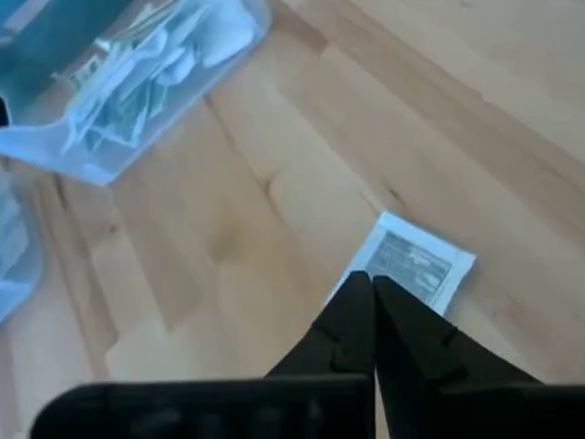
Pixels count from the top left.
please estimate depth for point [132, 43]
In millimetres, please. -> approximately 310 mm
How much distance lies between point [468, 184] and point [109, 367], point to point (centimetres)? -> approximately 21.8 cm
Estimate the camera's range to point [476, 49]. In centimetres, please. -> approximately 20.9 cm
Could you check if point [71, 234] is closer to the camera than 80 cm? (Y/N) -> Y
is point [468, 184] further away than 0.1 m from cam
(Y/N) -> Y
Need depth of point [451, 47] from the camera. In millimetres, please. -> approximately 216 mm
